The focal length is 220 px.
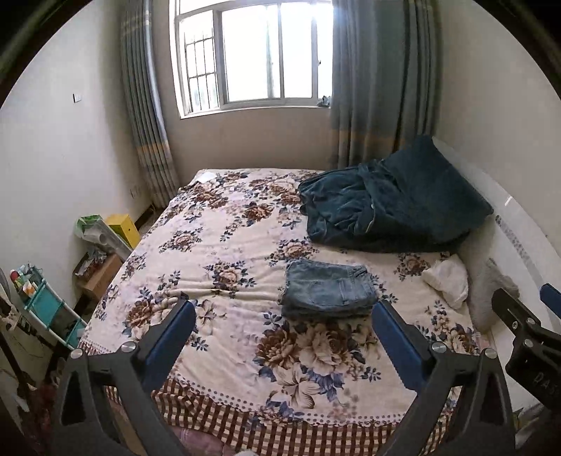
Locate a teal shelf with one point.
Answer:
(46, 302)

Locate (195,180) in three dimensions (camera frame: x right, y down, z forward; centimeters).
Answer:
(-73.5, -48.1, 165.2)

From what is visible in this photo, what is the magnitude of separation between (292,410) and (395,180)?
4.116 feet

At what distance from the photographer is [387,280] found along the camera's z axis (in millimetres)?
864

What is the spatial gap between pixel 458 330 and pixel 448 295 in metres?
0.170

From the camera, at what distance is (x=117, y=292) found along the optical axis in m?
0.819

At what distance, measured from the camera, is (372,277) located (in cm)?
88.2

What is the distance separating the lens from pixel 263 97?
1.672 meters

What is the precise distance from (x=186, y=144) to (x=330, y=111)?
143.3 centimetres

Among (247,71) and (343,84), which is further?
(247,71)

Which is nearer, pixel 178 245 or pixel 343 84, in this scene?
pixel 178 245

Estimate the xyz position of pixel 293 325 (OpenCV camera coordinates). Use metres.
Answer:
(0.037, 0.312, 0.725)

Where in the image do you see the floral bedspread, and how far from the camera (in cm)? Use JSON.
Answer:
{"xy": [224, 246], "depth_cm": 103.9}

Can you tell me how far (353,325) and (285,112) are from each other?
1668 mm

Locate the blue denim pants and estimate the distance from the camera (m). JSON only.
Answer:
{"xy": [328, 288], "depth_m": 0.724}

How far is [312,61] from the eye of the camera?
135.5 cm

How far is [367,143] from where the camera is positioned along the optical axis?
155.7 centimetres

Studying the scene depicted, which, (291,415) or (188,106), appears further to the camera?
(188,106)

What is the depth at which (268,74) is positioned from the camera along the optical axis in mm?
1500

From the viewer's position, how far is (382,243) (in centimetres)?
96.5

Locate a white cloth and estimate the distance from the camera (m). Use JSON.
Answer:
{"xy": [447, 279], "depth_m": 0.779}
